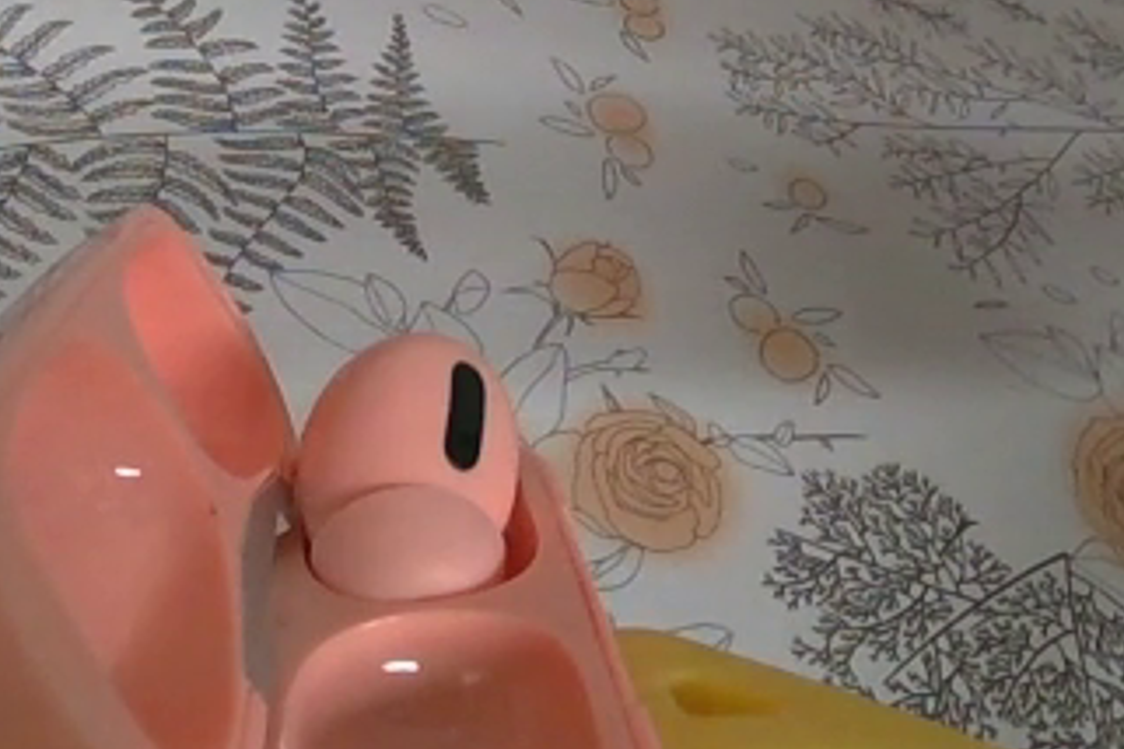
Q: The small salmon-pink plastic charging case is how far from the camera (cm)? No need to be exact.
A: 6
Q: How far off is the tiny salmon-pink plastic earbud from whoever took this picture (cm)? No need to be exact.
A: 9
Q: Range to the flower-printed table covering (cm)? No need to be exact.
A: 33
